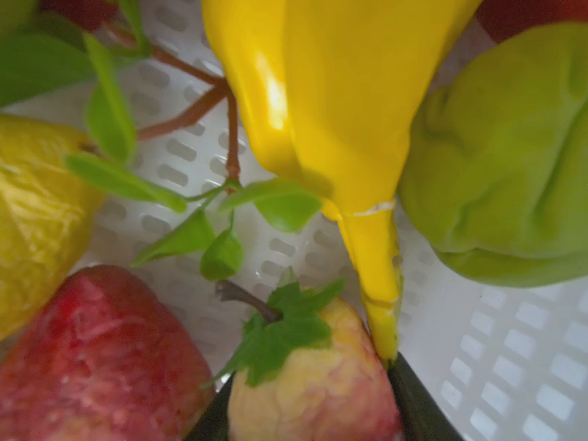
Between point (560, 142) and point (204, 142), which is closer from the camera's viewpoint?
point (560, 142)

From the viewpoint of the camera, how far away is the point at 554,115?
1.74 inches

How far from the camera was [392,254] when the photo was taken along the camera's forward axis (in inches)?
2.54

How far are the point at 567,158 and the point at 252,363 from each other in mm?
83

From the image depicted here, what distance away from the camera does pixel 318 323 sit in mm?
69

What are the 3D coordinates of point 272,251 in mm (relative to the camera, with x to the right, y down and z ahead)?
(-7, 12, 95)

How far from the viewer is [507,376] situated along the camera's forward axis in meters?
0.083

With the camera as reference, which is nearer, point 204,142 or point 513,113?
point 513,113

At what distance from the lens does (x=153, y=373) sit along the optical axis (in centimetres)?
6.9

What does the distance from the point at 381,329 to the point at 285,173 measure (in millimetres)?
50

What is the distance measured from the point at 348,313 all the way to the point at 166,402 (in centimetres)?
5.6

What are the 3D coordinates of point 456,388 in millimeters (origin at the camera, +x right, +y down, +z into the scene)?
(71, 69, 101)

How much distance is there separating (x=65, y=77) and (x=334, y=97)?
0.065 metres

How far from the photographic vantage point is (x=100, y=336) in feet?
0.213

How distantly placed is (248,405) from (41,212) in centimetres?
6.5

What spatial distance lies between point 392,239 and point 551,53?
0.046 m

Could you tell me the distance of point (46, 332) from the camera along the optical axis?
6.6cm

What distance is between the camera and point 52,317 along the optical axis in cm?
6.8

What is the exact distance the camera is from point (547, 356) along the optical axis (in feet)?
0.245

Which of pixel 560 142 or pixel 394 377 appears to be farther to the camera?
pixel 394 377

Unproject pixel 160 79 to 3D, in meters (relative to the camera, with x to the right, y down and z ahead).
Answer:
(-0.038, -0.038, 0.076)
